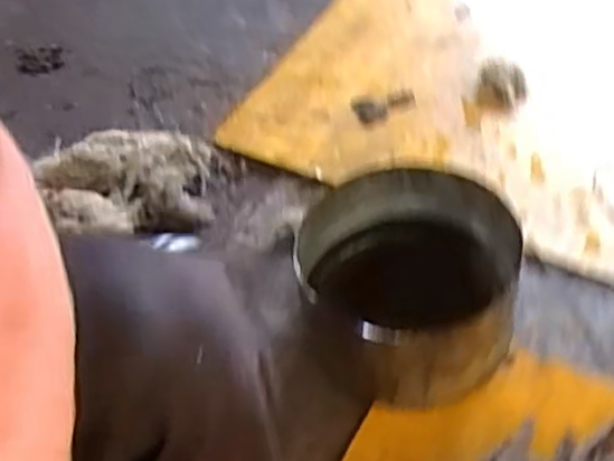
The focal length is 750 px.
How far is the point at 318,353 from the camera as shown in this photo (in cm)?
82.9

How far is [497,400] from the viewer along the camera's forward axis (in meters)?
0.81

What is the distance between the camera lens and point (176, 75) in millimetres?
1182

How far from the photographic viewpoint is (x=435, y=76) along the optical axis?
3.728ft

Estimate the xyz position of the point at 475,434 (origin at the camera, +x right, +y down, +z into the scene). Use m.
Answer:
(0.187, 0.224, 0.787)

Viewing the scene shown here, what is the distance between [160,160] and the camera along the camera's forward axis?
41.03 inches

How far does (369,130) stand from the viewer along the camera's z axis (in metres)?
1.10

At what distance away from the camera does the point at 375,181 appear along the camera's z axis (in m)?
0.88

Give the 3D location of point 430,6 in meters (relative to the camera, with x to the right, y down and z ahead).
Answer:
(0.209, -0.355, 1.247)

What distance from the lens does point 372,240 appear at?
3.115 feet

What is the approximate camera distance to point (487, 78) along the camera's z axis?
111.6cm
